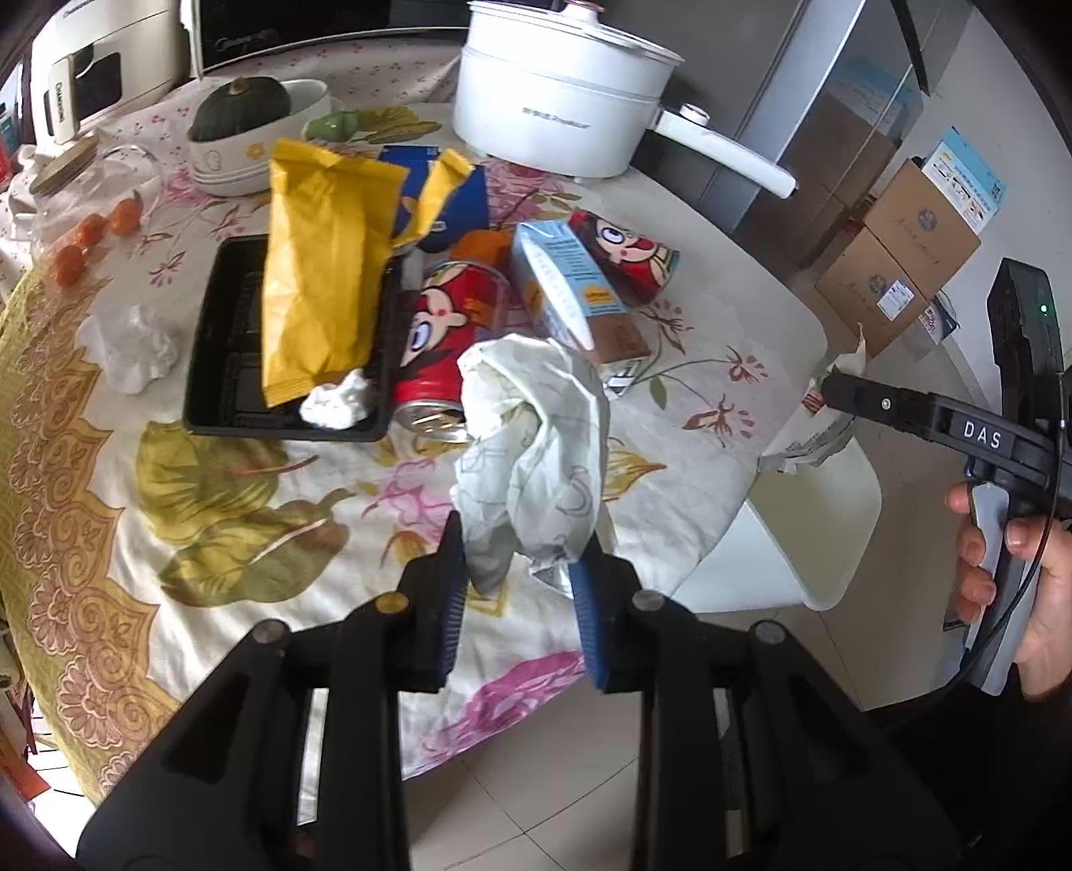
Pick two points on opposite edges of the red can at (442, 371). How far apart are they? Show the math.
Physical span ≈ 9.4 cm
Opposite edges: (426, 436), (470, 261)
Span in the image = √((470 - 426)² + (436 - 261)²) = 180 px
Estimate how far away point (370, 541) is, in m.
0.18
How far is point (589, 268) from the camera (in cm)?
23.0
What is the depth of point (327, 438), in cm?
17.7
